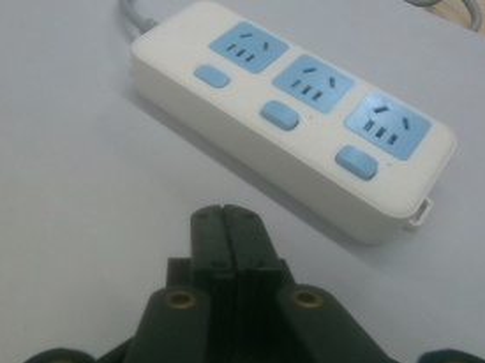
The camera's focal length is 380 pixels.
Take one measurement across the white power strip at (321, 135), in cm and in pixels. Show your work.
Actual size ≈ 16.4 cm
Edges: (146, 33), (426, 197)
Size in the image = √((426 − 146)² + (197 − 33)²) = 324 px
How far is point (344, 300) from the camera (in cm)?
17.1
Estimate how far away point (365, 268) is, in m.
0.18
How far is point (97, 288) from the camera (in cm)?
16.8
